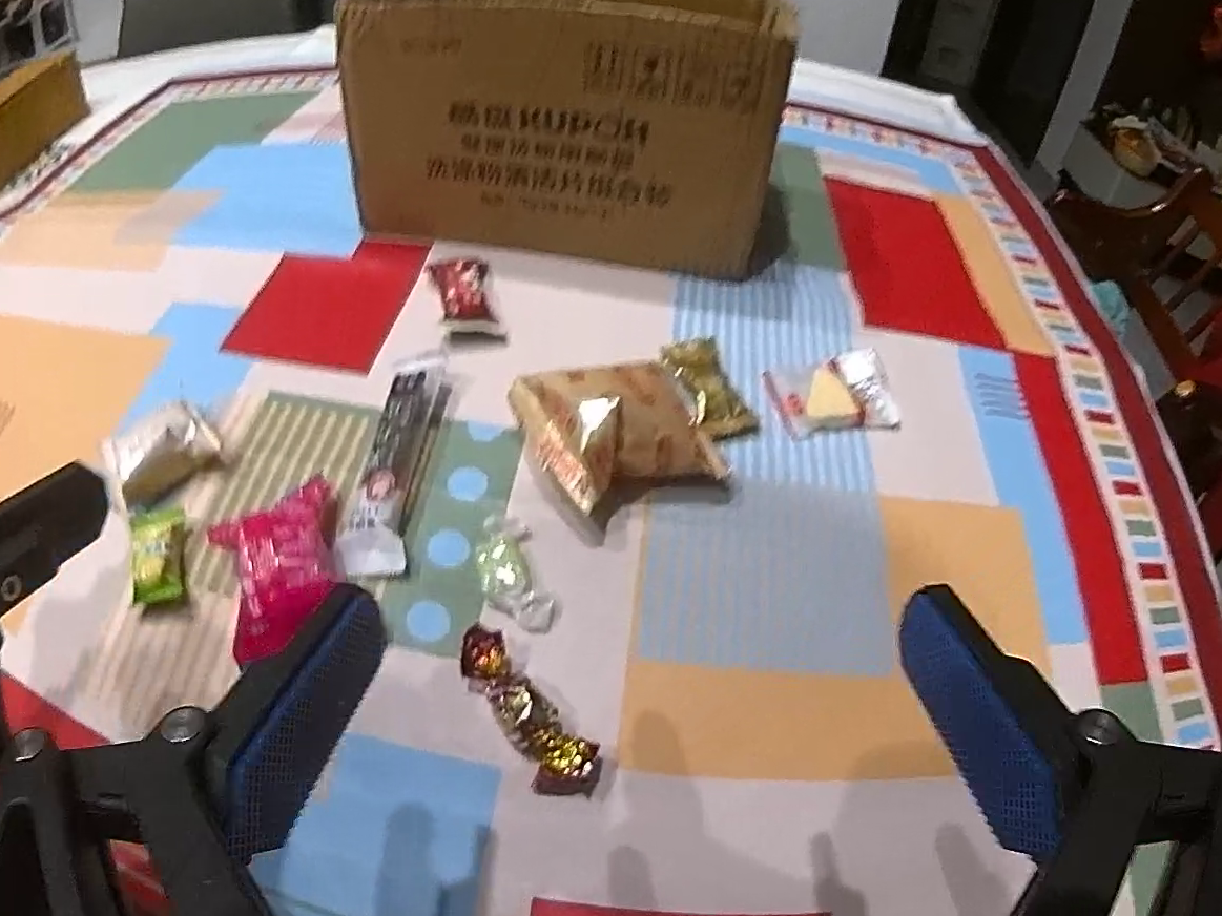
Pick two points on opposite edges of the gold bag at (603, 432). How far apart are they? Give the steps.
Actual span: about 6.7 cm
Opposite edges: (528, 451), (690, 412)
Span in the image = sqrt((690 - 528)^2 + (451 - 412)^2) = 167 px
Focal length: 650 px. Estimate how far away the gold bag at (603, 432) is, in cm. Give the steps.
Distance from the camera = focal length * actual span / span in the image = 650 * 6.7 / 167 = 26.1 cm
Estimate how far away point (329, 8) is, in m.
1.411
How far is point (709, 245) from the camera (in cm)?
34.1
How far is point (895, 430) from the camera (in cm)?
30.2
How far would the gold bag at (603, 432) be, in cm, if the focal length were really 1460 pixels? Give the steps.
Distance from the camera = focal length * actual span / span in the image = 1460 * 6.7 / 167 = 58.6 cm
